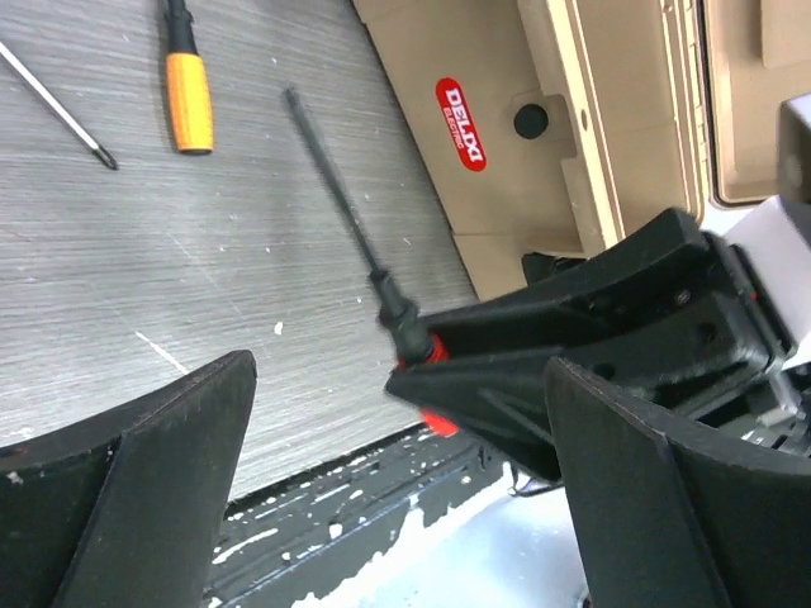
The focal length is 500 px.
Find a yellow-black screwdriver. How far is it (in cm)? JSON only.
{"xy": [186, 81], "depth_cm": 28.0}
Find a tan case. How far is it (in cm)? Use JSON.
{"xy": [660, 95], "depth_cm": 47.5}
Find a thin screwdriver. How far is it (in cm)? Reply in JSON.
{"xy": [110, 161], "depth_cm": 26.9}
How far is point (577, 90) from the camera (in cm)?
30.0
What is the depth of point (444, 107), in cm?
38.8
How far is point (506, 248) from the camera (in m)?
0.45
